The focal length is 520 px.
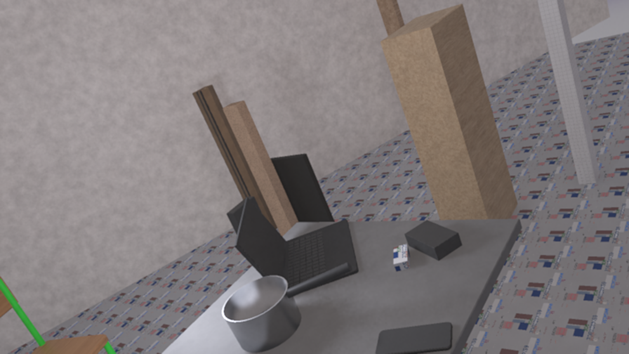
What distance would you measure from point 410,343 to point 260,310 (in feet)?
1.499

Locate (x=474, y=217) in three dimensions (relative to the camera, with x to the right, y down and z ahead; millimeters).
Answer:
(778, 196, 2523)

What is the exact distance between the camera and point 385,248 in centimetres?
141.0

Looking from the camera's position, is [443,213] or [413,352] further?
[443,213]

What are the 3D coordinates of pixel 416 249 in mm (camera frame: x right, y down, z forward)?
(264, 188, 1346)

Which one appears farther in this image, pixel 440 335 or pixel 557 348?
pixel 557 348

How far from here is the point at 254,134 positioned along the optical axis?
2.548 meters

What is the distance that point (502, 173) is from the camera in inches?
105.08

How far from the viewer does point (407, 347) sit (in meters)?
1.026

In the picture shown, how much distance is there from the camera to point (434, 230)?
1.323 m

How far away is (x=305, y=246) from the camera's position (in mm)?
1573

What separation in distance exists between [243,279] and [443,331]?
71.2 centimetres

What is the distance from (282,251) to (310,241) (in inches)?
3.63

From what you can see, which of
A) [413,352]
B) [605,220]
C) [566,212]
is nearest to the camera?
[413,352]

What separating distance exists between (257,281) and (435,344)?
19.70 inches

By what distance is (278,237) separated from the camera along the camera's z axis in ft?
5.299

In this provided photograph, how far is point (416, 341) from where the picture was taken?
1.031 metres
